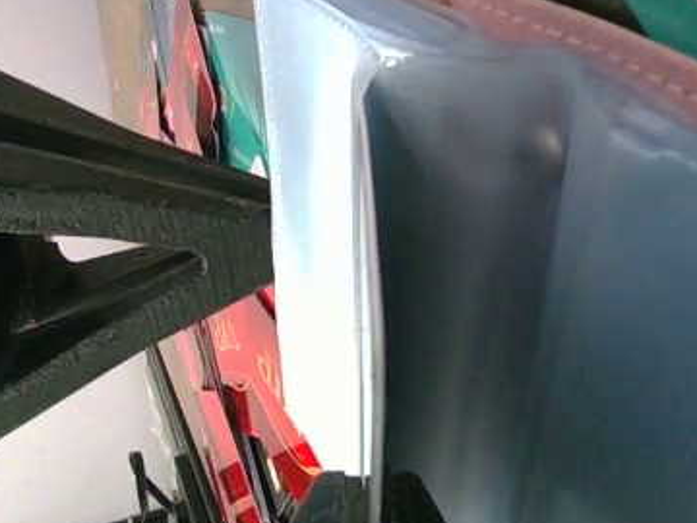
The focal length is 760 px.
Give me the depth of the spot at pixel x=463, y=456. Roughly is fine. Approximately 4 inches.
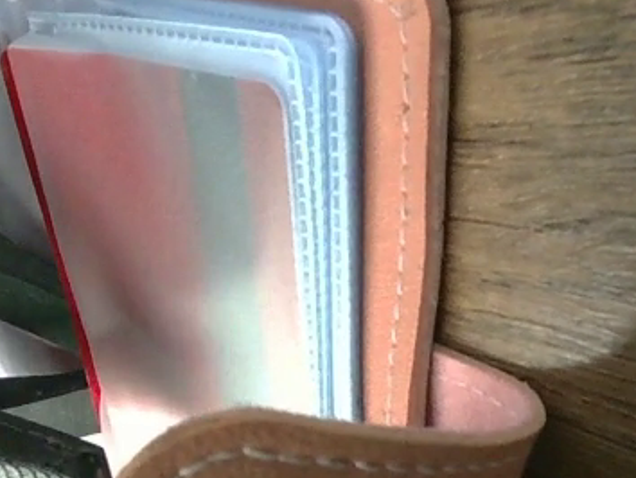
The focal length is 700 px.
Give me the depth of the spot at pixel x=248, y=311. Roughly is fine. Approximately 4 inches.
